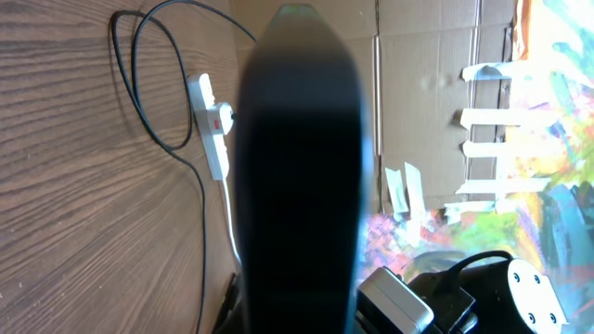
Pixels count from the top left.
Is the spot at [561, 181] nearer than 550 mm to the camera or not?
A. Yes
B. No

B

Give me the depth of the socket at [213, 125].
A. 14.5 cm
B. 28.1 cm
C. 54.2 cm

C

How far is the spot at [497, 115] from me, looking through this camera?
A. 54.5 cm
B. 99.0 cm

B

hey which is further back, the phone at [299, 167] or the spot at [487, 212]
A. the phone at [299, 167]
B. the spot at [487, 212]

B

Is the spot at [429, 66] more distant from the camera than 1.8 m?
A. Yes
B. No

B

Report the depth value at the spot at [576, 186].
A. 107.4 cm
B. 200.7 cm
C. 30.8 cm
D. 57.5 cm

A

